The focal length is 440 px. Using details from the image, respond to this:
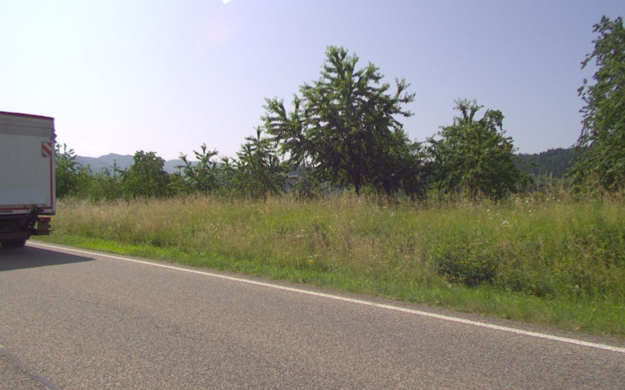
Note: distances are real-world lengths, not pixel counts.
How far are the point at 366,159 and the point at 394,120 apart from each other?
11.8 feet

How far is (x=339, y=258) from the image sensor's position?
9115 mm

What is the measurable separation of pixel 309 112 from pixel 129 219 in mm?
8507

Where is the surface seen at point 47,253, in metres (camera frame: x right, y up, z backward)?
(-7.62, -1.64, -12.53)

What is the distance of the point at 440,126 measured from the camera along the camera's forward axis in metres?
19.4

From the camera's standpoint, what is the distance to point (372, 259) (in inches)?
334

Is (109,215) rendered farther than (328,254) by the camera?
Yes

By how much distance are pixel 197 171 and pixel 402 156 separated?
15093mm

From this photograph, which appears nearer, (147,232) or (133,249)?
(133,249)

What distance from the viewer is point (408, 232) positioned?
984cm

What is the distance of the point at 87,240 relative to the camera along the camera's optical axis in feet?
47.7

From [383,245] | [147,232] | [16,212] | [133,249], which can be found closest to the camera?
[383,245]

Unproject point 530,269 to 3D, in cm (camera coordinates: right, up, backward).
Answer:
(370, -123, -746)

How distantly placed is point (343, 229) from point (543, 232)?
4.06 metres

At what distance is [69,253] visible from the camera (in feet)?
41.3

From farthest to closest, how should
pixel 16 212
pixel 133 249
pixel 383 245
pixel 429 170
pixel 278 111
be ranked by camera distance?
pixel 278 111
pixel 429 170
pixel 133 249
pixel 16 212
pixel 383 245

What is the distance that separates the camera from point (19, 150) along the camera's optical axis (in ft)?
34.6

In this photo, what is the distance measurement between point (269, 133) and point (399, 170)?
609cm

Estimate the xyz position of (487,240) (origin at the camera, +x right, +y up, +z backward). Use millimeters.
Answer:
(3221, -818, -8059)

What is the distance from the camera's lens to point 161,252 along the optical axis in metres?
12.2

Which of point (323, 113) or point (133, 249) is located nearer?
point (133, 249)

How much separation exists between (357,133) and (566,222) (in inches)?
414

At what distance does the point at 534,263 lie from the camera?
7.32 m
